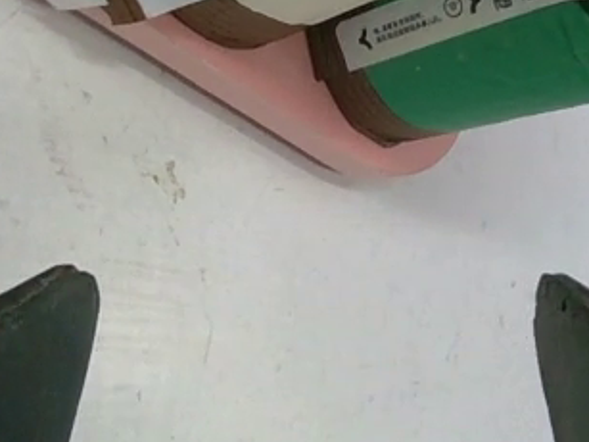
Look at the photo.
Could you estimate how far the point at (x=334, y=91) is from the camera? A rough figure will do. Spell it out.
thirty-five centimetres
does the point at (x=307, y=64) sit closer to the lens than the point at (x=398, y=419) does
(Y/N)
Y
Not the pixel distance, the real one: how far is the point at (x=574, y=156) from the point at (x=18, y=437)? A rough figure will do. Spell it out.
fifty-five centimetres
